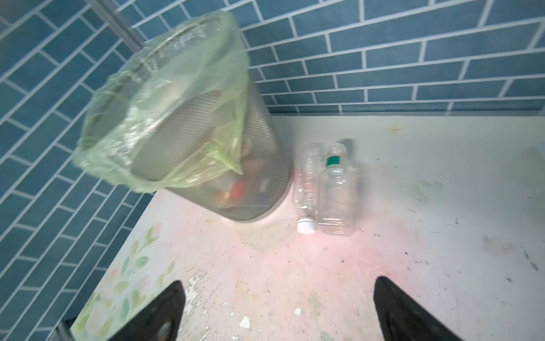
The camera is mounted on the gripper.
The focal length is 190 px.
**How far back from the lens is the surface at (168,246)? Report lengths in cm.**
50.7 cm

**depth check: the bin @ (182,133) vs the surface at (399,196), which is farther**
the surface at (399,196)

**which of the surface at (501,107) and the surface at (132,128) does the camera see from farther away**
the surface at (501,107)

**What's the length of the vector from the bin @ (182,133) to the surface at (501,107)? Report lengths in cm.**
53.1 cm

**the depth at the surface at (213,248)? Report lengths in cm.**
44.4 cm

